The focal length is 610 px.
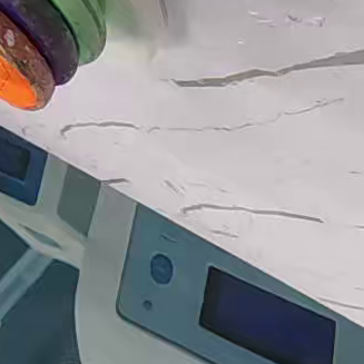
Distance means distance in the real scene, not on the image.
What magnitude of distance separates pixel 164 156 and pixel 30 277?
1.087 feet

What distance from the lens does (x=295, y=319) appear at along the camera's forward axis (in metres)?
0.555

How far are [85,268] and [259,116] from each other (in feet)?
1.334

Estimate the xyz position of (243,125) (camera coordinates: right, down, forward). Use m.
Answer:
(0.021, -0.019, 0.225)

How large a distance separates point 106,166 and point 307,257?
137mm

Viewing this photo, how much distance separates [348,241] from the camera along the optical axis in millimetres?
260

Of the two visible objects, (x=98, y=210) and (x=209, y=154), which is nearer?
(x=209, y=154)

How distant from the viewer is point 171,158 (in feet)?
0.978

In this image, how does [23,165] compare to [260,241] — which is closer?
[260,241]

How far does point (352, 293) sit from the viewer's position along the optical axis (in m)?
0.309

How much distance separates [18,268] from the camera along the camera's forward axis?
1.938ft

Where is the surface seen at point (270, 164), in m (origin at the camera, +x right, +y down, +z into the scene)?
(0.034, -0.006, 0.238)

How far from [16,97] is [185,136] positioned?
94 mm

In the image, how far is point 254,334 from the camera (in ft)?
1.808

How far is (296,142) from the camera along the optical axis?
0.213 m

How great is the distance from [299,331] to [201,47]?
16.02 inches

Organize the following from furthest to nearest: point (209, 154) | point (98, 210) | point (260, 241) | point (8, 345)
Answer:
1. point (98, 210)
2. point (8, 345)
3. point (260, 241)
4. point (209, 154)

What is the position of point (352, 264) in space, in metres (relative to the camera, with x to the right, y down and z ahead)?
(0.077, 0.038, 0.277)

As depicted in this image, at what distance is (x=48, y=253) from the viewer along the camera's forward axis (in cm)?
59.7

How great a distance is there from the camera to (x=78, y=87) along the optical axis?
292 mm

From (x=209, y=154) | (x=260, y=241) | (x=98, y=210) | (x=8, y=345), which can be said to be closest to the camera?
(x=209, y=154)

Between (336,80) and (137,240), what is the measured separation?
1.458ft
